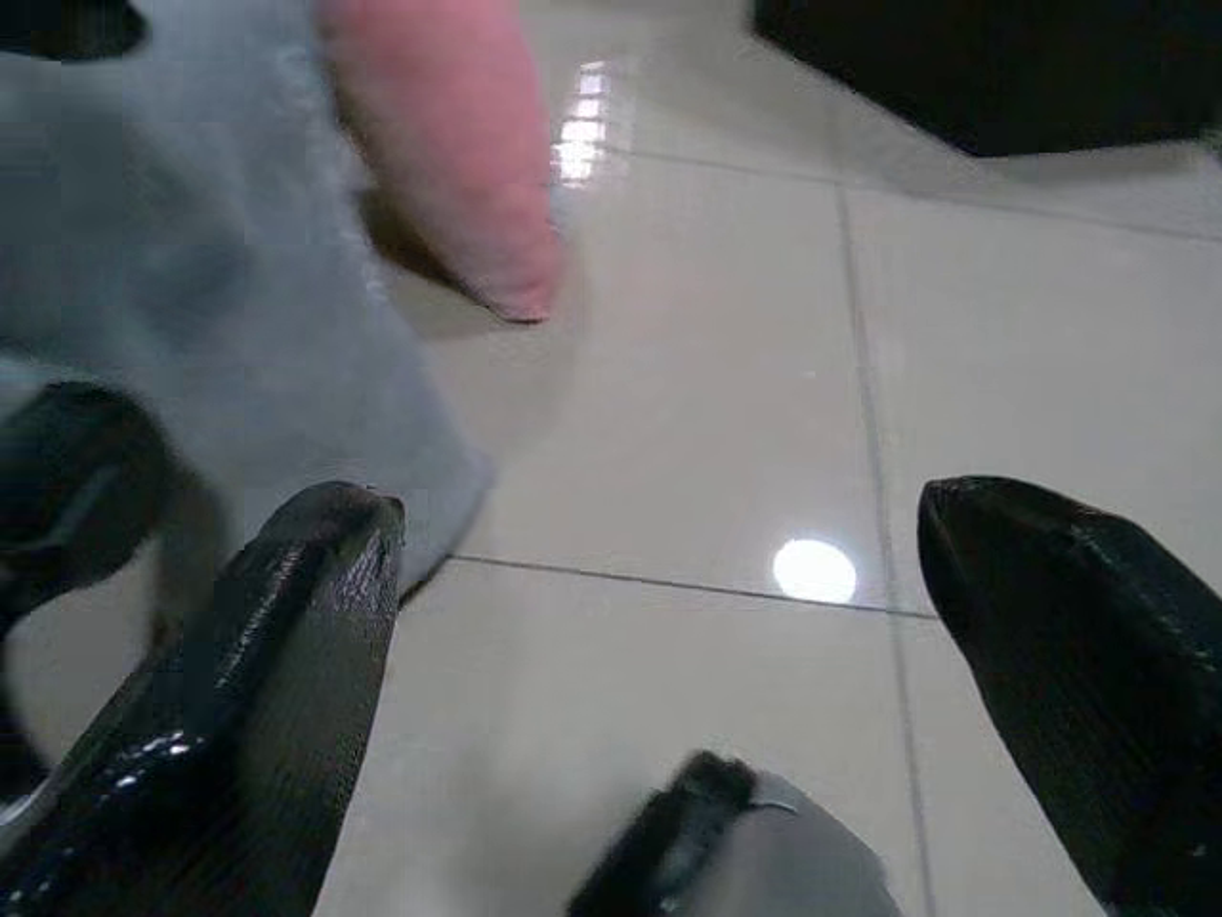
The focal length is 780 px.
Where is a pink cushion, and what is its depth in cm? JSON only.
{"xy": [440, 81], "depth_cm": 55.2}
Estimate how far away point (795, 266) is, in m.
0.811
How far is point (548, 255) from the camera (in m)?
0.718
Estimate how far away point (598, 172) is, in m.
0.854
